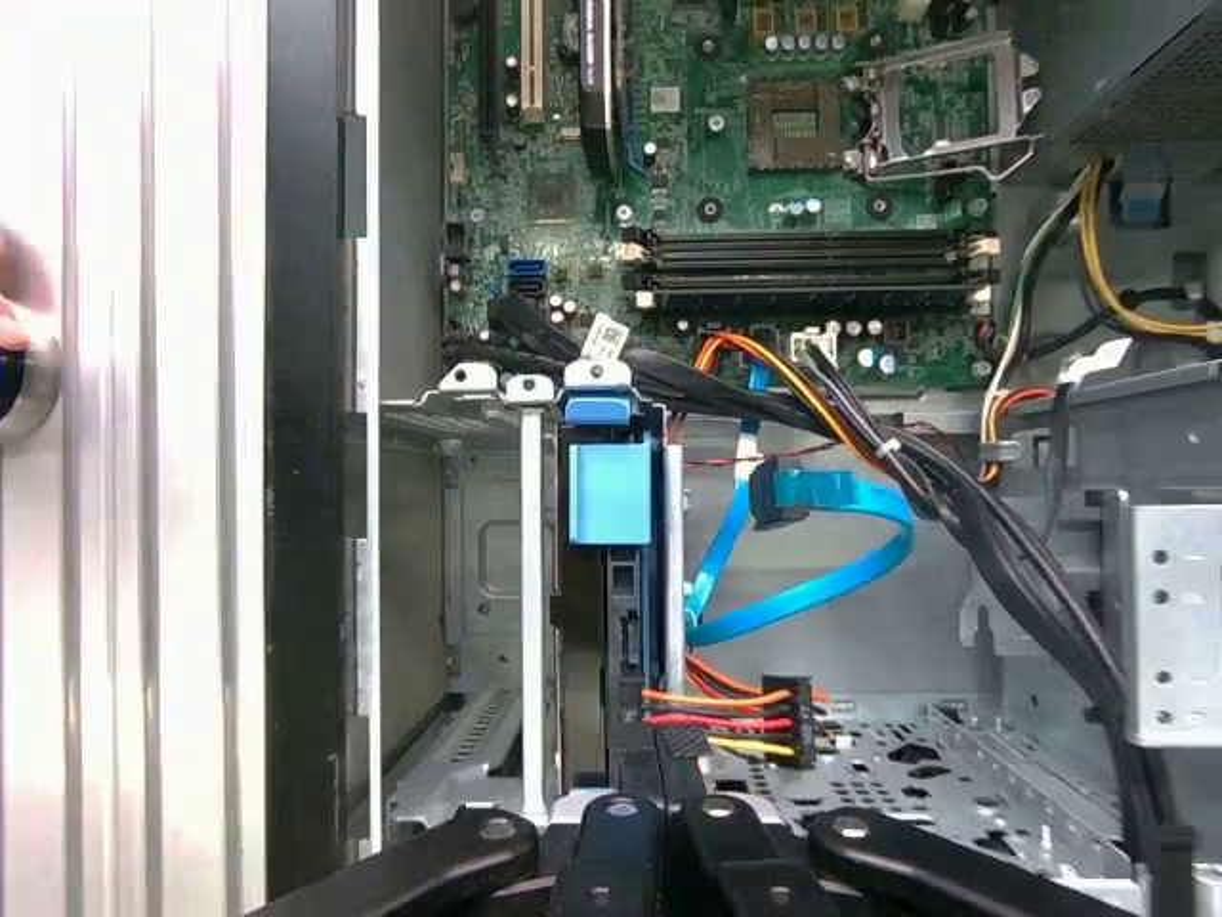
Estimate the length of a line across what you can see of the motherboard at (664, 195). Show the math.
True size ≈ 24.0 cm
Endpoints: (449, 195), (991, 195)
Apparent size = 991 − 449 = 542 px
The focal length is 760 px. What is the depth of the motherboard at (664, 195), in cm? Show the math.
Depth = focal length × true size ÷ apparent size = 760 × 24.0 ÷ 542 = 33.7 cm
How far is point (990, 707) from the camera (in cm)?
33.4
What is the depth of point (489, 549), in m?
0.351
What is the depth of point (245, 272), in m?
0.364
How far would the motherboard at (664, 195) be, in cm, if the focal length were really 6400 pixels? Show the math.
Depth = focal length × true size ÷ apparent size = 6400 × 24.0 ÷ 542 = 283.4 cm
